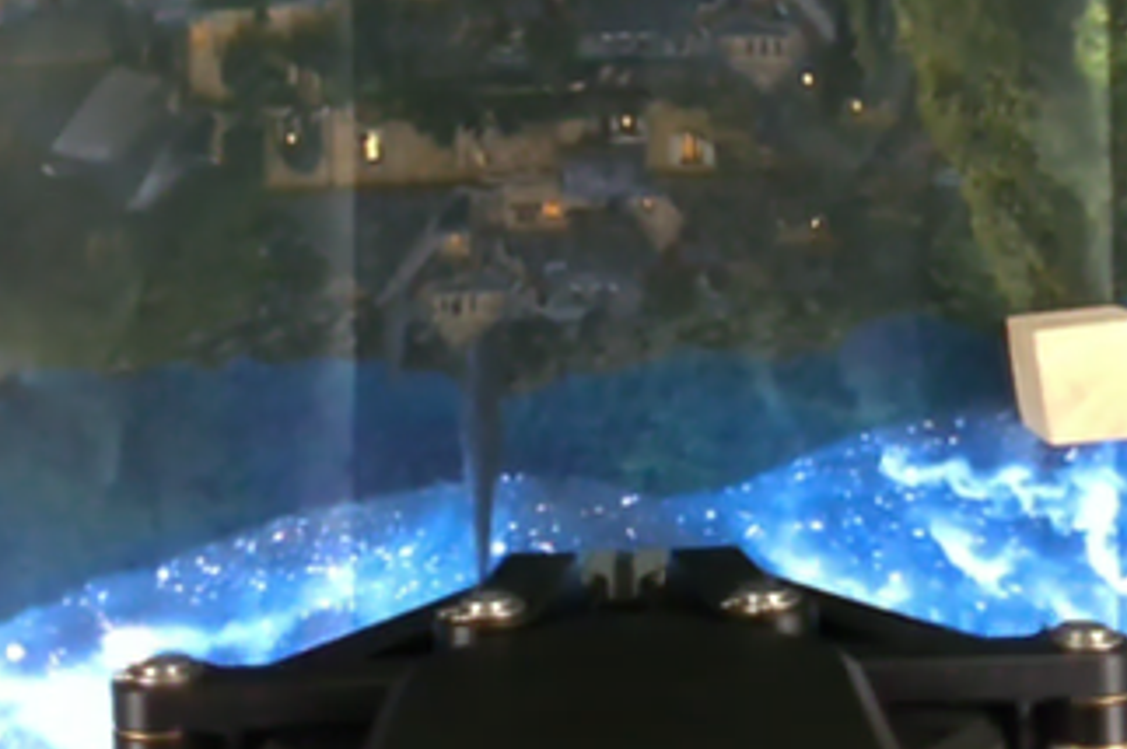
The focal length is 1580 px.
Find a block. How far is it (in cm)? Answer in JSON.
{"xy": [1086, 348], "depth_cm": 39.5}
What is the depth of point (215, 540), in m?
0.424
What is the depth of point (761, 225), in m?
0.423
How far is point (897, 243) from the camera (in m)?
0.424
